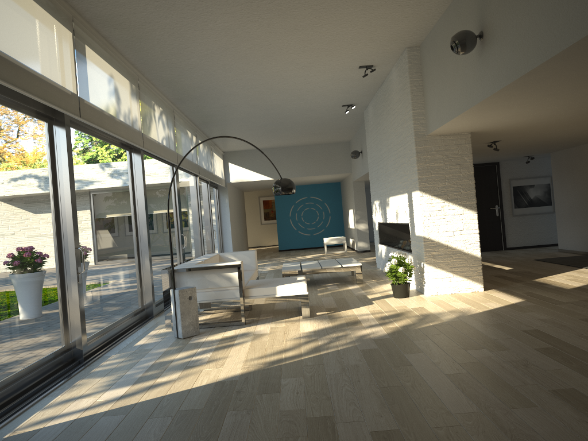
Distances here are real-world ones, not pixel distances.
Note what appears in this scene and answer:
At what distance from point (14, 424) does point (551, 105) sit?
507 cm

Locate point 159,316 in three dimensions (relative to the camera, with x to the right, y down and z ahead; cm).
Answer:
(-168, 127, 634)

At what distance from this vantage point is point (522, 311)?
4.91 meters

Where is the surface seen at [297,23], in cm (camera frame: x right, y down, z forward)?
(3, -194, 518)

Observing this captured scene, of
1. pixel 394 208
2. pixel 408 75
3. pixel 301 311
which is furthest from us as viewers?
pixel 394 208

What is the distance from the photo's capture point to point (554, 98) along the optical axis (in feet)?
15.0

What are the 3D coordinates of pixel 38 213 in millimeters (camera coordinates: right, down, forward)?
(-2036, 0, 4052)

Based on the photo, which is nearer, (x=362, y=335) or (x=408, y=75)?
(x=362, y=335)

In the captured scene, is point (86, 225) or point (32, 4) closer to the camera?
point (32, 4)

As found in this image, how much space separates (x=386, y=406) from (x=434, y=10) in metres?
3.99

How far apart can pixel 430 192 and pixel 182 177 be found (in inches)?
175

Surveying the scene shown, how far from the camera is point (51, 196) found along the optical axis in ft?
14.1

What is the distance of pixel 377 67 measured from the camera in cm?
700

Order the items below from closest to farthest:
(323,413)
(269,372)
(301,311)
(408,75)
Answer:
(323,413)
(269,372)
(301,311)
(408,75)

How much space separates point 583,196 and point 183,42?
745cm

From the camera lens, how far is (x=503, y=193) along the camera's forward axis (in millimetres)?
11228

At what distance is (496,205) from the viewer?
11.2 metres

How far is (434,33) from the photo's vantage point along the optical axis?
220 inches

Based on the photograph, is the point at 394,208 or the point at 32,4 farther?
the point at 394,208

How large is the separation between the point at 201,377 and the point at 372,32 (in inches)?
159

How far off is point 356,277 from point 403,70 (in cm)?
310

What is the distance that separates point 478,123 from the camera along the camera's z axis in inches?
220

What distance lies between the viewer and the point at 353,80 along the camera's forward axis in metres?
7.55
